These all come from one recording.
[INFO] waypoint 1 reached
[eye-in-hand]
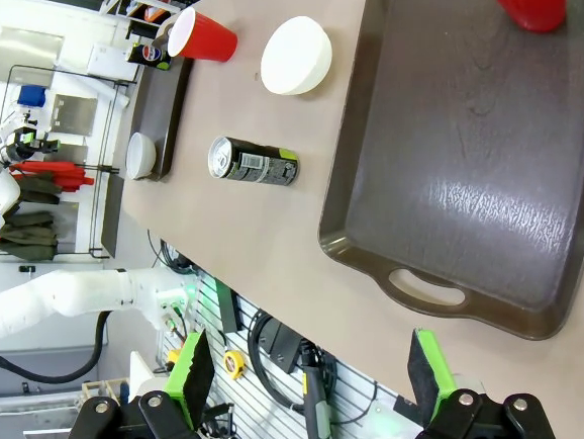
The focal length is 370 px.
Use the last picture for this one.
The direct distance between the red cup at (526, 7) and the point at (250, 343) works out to 30.3 in.
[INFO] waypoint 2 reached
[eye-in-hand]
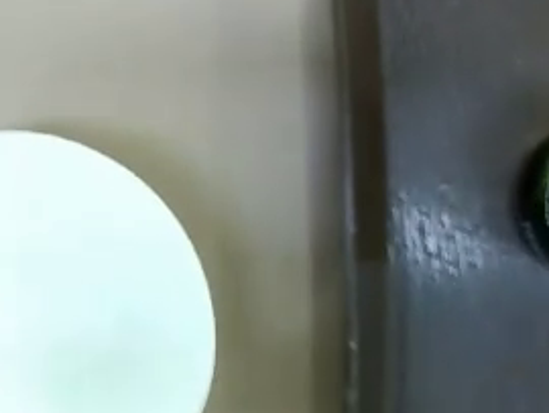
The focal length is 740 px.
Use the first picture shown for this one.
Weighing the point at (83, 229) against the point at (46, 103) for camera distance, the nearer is the point at (46, 103).
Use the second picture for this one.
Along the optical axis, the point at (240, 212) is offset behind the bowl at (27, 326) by 2.0 in.
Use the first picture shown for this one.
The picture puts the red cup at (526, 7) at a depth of 9.0 in.
